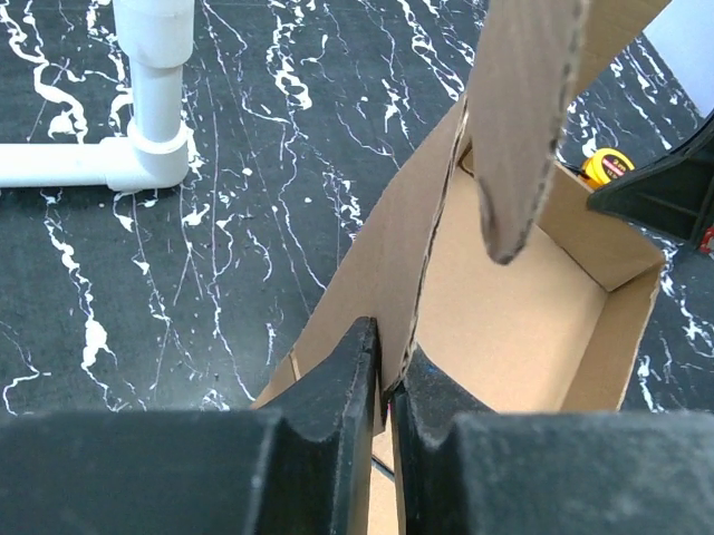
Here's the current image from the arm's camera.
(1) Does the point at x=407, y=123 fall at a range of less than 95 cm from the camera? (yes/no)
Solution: yes
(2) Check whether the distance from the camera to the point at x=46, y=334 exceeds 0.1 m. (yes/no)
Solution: yes
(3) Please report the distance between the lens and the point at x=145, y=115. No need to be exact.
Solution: about 28 cm
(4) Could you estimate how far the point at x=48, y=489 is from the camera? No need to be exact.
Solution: about 3 cm
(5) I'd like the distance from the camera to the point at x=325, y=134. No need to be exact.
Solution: about 40 cm
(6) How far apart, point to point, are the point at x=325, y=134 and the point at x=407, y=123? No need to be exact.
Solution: about 8 cm
